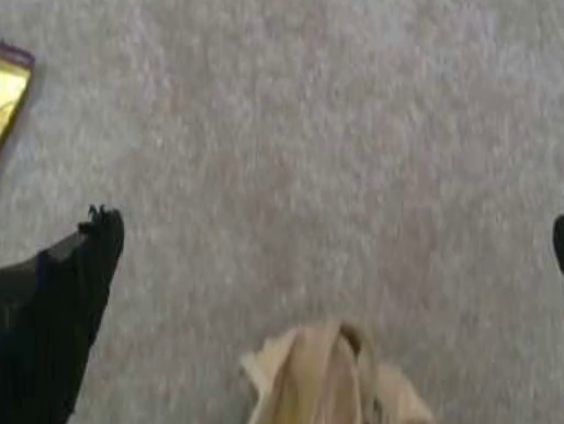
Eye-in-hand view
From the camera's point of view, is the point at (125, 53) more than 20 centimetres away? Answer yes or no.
Yes

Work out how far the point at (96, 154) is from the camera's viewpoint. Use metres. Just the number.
0.290

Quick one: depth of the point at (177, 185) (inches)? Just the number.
11.1

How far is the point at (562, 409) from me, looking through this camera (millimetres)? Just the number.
242

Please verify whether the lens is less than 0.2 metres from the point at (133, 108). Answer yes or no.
No

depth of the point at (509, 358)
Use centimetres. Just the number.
25.1

